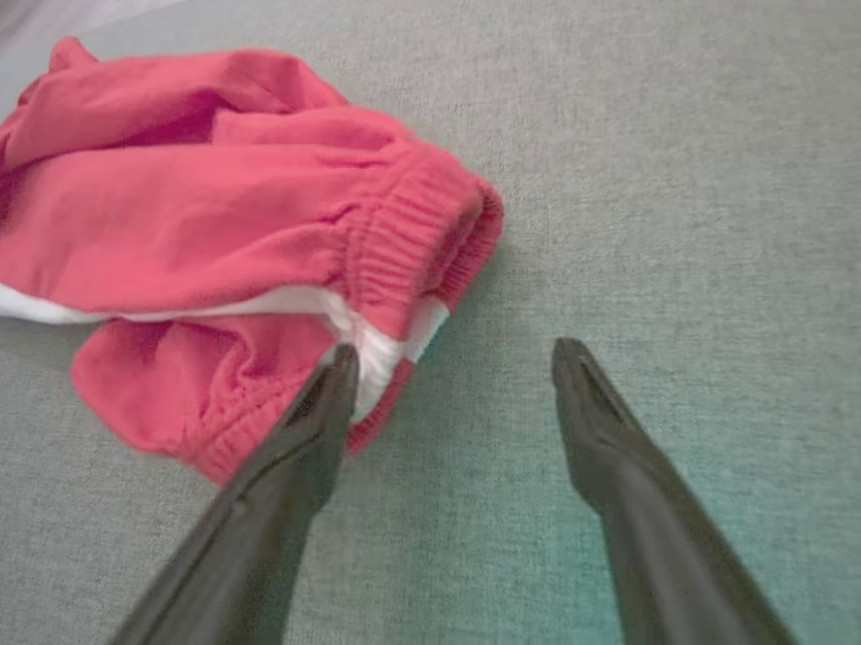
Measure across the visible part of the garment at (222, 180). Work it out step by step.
Actual span: about 14.0 cm
Edges: (84, 400), (300, 59)
Span in pixels = sqrt((300 - 84)^2 + (400 - 59)^2) = 404 px
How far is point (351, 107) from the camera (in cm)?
16.5
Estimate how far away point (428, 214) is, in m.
0.128
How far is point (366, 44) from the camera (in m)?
0.255
